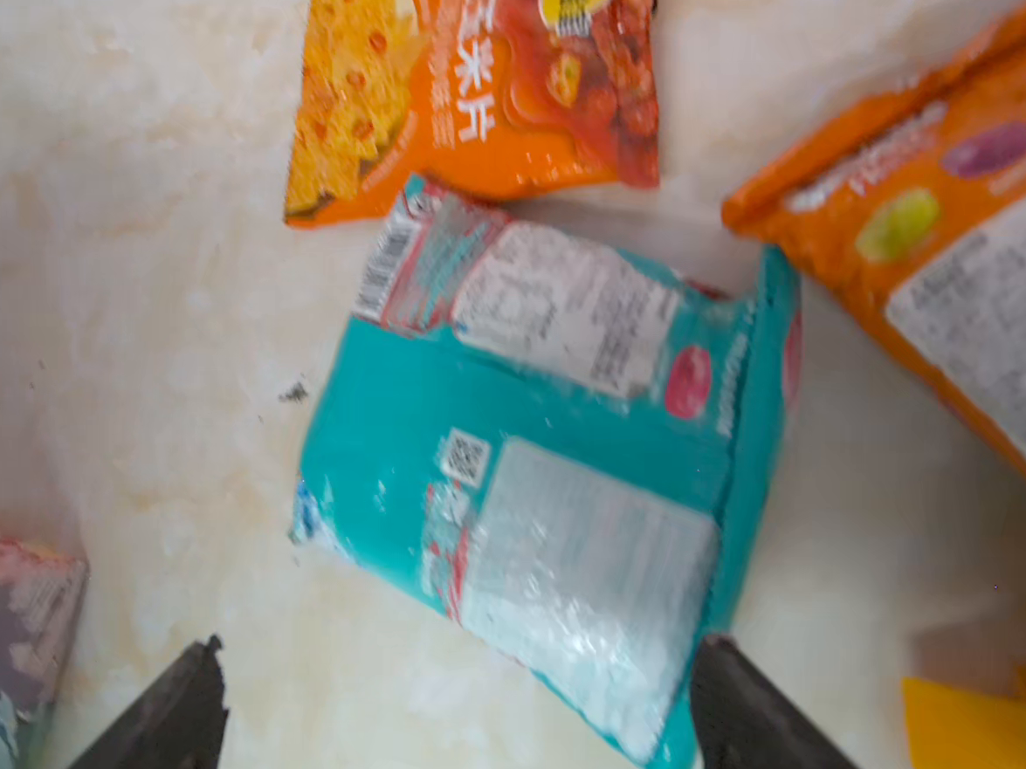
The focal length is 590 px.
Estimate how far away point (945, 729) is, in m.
0.125
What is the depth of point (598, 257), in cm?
17.0
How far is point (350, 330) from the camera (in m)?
0.196
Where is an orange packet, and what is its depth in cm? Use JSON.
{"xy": [479, 25], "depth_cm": 21.9}
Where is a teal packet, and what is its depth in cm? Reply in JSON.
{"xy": [543, 443], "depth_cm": 15.6}
